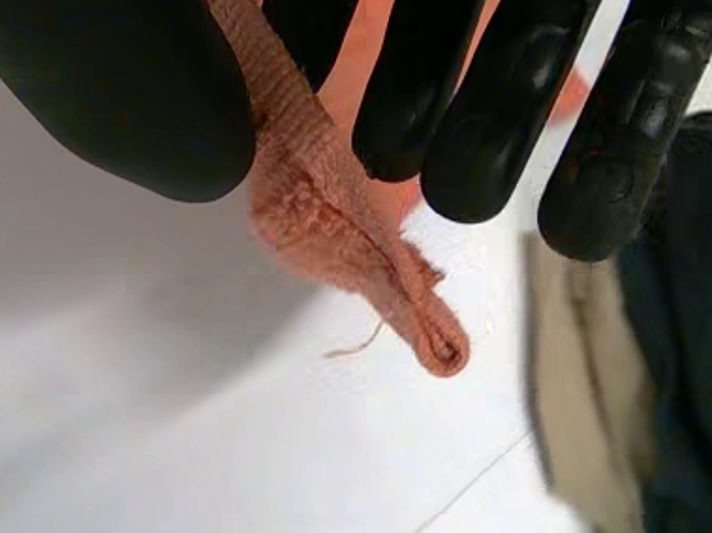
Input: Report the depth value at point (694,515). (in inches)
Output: 12.5
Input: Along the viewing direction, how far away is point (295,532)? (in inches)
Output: 10.7
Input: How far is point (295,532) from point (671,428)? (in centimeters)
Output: 17.2
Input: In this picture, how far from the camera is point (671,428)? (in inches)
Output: 12.9
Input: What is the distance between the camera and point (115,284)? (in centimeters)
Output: 23.2
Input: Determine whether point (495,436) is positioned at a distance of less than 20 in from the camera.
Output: Yes.
